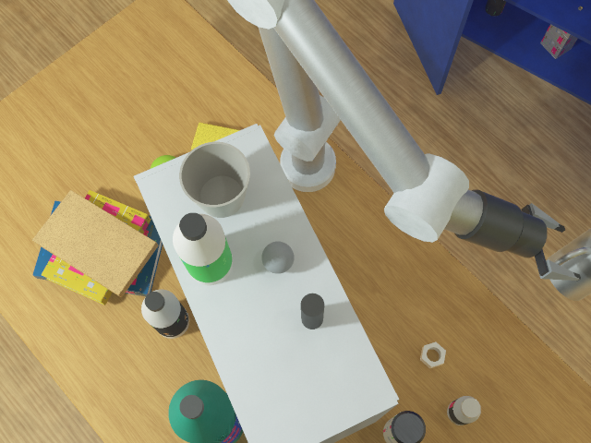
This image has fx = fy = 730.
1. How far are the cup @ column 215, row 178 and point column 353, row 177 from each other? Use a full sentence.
The distance from the cup @ column 215, row 178 to point column 353, row 177 is 43.3 cm.
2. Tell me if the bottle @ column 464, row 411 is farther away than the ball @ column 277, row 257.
yes
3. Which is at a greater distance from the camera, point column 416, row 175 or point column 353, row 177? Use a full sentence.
Of the pair point column 416, row 175 and point column 353, row 177, the one farther out is point column 353, row 177.
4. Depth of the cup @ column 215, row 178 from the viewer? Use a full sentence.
Measured from the camera, the cup @ column 215, row 178 is 101.7 cm away.
